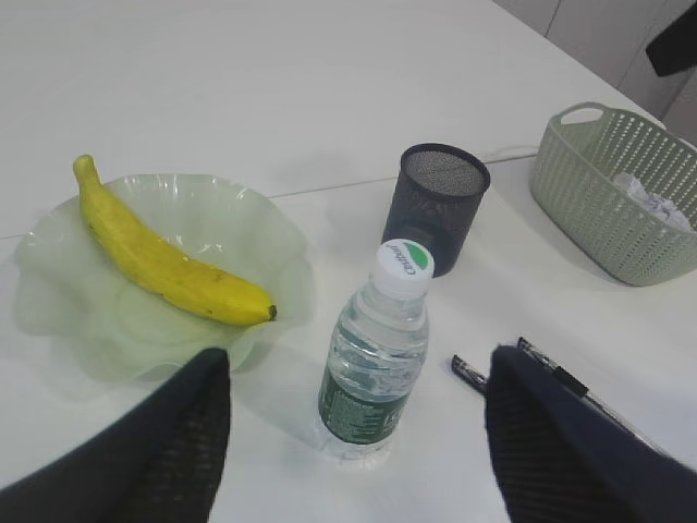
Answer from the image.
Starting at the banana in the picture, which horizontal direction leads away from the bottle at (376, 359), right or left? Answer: left
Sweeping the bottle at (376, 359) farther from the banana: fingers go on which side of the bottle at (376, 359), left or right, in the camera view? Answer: left
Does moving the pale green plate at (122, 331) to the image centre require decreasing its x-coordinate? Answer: no
